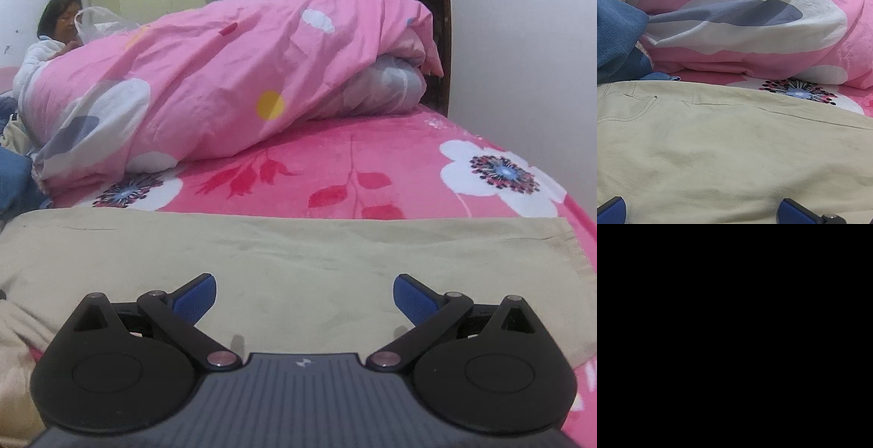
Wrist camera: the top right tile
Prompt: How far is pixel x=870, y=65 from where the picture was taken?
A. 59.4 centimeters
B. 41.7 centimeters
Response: B

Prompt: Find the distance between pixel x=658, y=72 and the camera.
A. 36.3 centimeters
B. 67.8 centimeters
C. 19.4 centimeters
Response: A

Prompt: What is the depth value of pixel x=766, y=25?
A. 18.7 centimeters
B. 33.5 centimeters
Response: B

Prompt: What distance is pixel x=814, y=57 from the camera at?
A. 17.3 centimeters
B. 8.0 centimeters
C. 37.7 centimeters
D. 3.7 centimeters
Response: C

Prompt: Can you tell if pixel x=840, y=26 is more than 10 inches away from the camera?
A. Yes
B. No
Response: A

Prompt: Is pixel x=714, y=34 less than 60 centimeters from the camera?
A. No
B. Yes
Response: B

